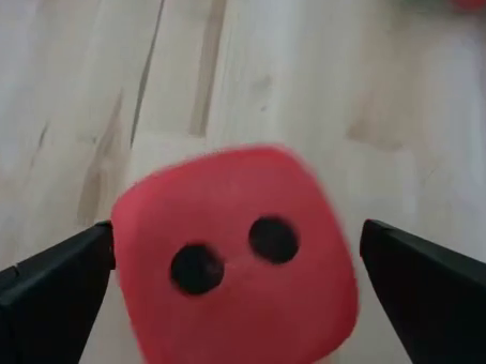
Q: lateral offset of the red die @ <236, 268> from the end effector's fingertips.
Left by 0.2 centimeters.
Can you tell how far the red die @ <236, 268> is from the camera?
10.0 centimeters.
